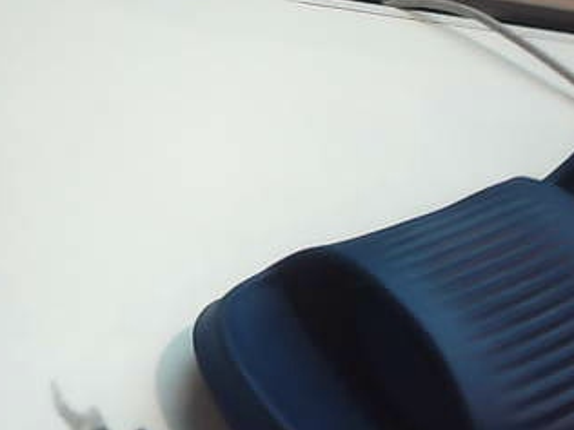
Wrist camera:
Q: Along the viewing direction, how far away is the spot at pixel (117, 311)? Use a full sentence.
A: The photo places the spot at pixel (117, 311) at a depth of 30.3 cm.
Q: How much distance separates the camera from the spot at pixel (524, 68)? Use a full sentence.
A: The spot at pixel (524, 68) lies at roughly 60.3 cm from the camera.
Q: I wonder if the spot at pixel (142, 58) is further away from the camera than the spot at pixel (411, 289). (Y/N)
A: Y
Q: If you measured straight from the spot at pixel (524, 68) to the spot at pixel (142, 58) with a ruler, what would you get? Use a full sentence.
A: The spot at pixel (524, 68) and the spot at pixel (142, 58) are 28.9 cm apart.
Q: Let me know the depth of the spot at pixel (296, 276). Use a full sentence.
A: The spot at pixel (296, 276) is at a depth of 29.1 cm.
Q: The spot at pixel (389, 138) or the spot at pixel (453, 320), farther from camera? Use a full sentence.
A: Depth comparison of the spot at pixel (389, 138) and the spot at pixel (453, 320): the farther is the spot at pixel (389, 138).
